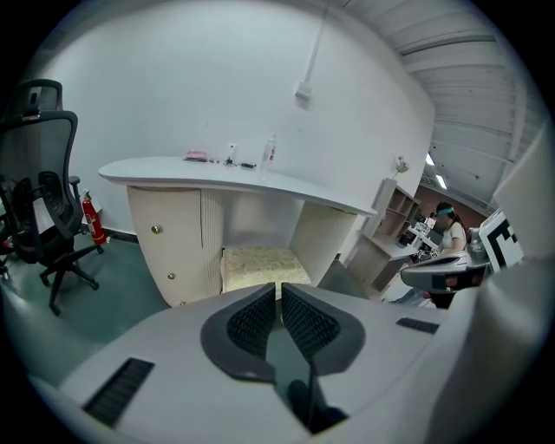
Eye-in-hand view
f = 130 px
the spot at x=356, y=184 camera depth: 1001 mm
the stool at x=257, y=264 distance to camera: 502 mm
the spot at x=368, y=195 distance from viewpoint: 1087 mm
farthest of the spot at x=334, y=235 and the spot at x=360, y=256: the spot at x=360, y=256
